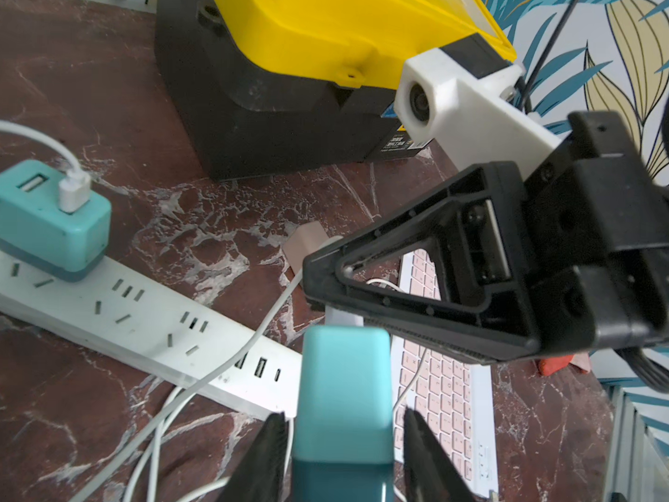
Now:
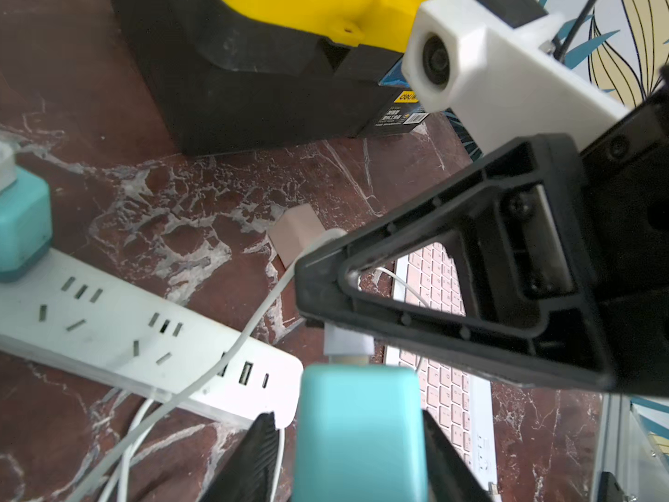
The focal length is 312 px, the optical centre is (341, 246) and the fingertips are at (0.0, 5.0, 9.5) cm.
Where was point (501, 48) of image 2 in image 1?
[469, 94]
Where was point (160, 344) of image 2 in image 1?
[189, 337]
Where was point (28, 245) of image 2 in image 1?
[91, 251]
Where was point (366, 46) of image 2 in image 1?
[368, 87]
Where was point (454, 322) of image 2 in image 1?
[422, 303]
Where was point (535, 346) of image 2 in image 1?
[482, 320]
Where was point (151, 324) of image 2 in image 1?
[182, 320]
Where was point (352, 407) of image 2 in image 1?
[339, 352]
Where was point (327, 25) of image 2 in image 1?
[333, 73]
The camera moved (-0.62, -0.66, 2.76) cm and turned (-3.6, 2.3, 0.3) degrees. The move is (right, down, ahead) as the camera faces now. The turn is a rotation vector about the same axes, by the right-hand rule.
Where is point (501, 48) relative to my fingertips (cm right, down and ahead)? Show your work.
Same point in image 1: (469, 94)
Lens distortion: small
With the camera's turn undone = (469, 94) rotated by (3.6, -2.3, -0.3) degrees = (458, 71)
Parallax in x = 458 − 501 = -43 px
Pixels from centre = 458 − 341 = 117 px
Depth = (focal length × move right − pixels from centre × move ahead) ÷ parallax = (312 × (-0.62) − 117 × 2.76) ÷ (-43) = (-193.44 − 322.92) ÷ (-43) = -516.36 ÷ (-43) = 12.0 cm
Right of the camera ≈ 6.2 cm
Down from the camera ≈ -7.2 cm
Offset = (right, down, depth) − fingertips = (6.2, -7.2, 12.0) − (0.0, 5.0, 9.5) = (6.2, -12.2, 2.5) cm
Between the fingers? no
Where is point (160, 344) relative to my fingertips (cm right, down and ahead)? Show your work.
Same point in image 1: (189, 337)
Lens distortion: small
With the camera's turn undone = (189, 337) rotated by (3.6, -2.3, -0.3) degrees = (176, 319)
Parallax in y = 319 − 344 = -25 px
Pixels from centre = 319 − 246 = 73 px
Depth = (focal length × move down − pixels from centre × move ahead) ÷ parallax = (312 × (-0.66) − 73 × 2.76) ÷ (-25) = (-205.92 − 201.48) ÷ (-25) = -407.4 ÷ (-25) = 16.3 cm
Right of the camera ≈ -9.5 cm
Down from the camera ≈ 4.8 cm
Offset = (right, down, depth) − fingertips = (-9.5, 4.8, 16.3) − (0.0, 5.0, 9.5) = (-9.5, -0.2, 6.8) cm
Between the fingers? no
